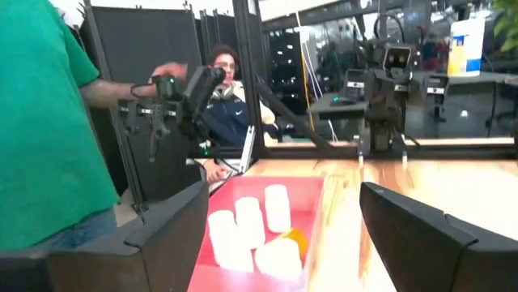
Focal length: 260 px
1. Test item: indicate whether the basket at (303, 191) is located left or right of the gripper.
Right.
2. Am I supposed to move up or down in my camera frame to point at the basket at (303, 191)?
Down.
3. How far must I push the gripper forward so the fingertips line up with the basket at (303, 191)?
0.338 m.
